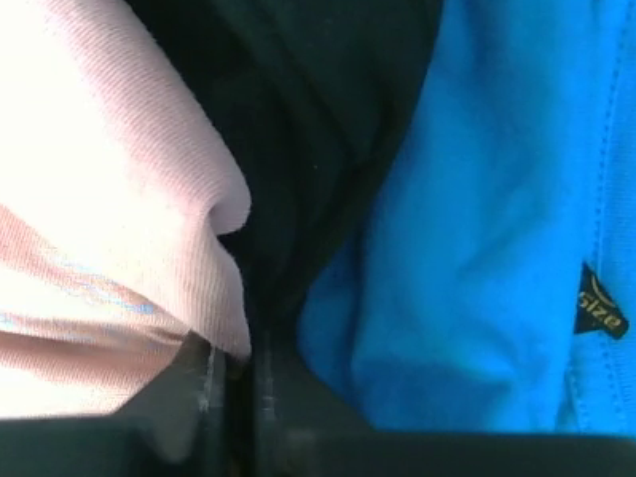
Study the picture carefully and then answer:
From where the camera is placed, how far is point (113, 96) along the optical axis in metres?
0.096

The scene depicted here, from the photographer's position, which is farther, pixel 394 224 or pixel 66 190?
pixel 394 224

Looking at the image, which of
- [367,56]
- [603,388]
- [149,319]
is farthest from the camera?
[603,388]

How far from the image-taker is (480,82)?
0.122 meters

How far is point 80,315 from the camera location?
0.124m

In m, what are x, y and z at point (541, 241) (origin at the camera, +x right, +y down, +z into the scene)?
(0.044, 0.001, 0.127)

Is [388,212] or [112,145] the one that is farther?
[388,212]

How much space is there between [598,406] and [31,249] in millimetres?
130

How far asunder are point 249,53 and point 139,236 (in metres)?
0.035

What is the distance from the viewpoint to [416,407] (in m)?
0.130

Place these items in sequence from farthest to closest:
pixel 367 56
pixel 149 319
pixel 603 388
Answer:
pixel 603 388 → pixel 149 319 → pixel 367 56

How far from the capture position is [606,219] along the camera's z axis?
140 millimetres

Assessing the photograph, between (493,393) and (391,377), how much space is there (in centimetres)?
2.0

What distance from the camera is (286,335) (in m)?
0.126

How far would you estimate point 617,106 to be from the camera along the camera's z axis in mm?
134

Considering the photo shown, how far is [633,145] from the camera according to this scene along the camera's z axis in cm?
13.6

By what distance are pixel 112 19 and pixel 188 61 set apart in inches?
0.60

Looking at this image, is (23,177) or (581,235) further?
(581,235)

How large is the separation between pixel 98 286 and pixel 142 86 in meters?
0.044

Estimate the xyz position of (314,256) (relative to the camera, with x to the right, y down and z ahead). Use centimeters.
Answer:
(-0.1, 0.3, 11.9)

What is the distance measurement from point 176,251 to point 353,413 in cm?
3.8

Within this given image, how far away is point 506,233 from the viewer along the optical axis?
0.128m

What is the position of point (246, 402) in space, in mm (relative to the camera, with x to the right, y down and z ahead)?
(-13, 30, 112)
